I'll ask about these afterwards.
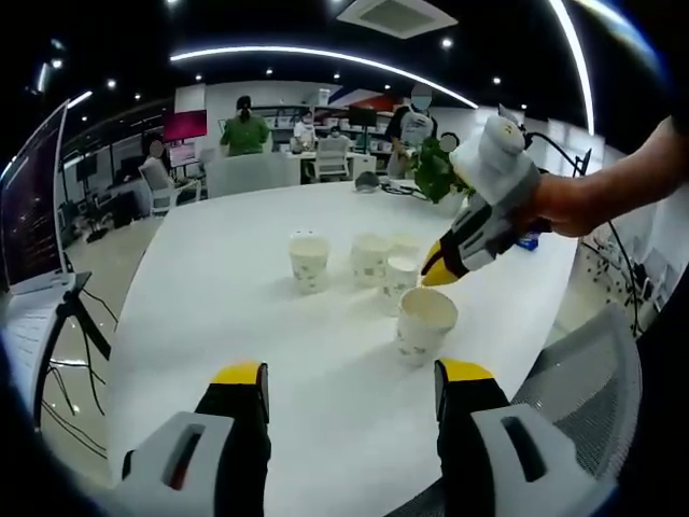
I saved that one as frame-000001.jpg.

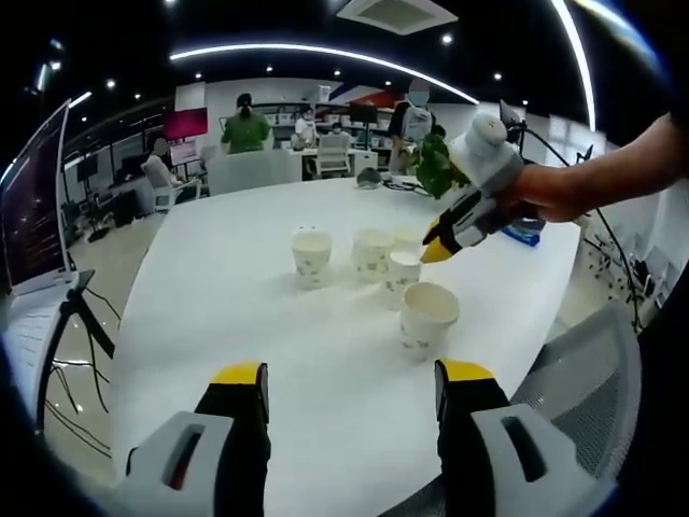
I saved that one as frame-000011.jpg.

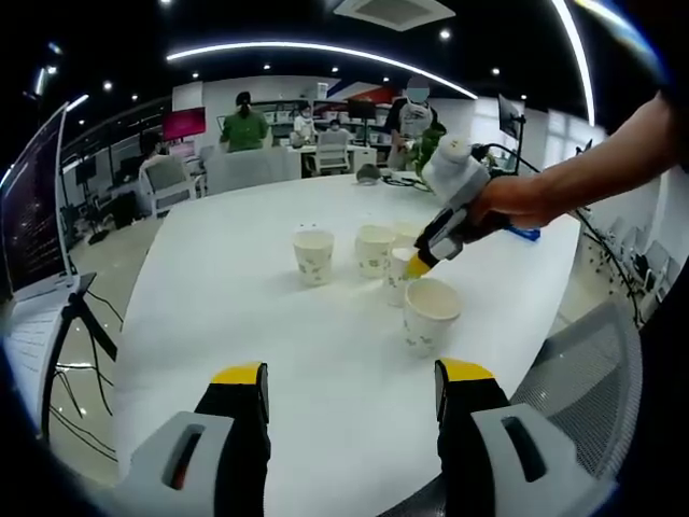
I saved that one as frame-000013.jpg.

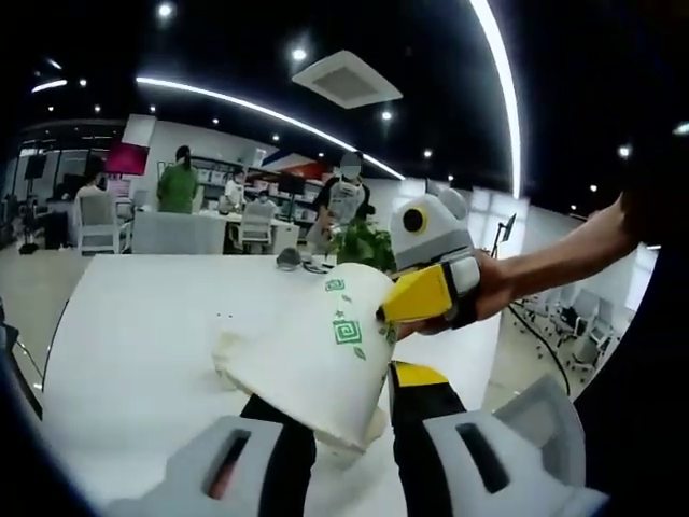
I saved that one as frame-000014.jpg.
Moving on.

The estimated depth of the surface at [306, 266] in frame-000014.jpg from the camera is 119.2 cm.
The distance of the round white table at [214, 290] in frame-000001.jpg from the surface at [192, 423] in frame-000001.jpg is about 41.2 cm.
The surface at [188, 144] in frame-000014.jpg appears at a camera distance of 295.8 cm.
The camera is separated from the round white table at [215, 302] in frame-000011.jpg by 36.1 cm.
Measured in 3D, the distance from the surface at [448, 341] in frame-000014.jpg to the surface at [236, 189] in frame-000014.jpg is 349.6 cm.
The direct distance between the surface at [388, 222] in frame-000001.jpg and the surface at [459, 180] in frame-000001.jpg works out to 33.9 cm.
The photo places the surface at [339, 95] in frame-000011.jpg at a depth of 403.6 cm.
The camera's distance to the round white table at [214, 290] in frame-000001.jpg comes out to 39.4 cm.
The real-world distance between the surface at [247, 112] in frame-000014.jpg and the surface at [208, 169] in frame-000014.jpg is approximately 125.4 cm.
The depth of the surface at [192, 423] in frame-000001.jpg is 4.6 cm.
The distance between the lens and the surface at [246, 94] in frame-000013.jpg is 159.1 cm.
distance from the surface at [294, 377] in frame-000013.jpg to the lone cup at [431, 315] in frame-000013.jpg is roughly 19.1 cm
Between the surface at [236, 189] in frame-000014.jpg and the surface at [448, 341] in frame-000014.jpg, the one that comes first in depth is the surface at [448, 341] in frame-000014.jpg.
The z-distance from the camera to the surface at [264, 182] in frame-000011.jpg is 104.1 cm.
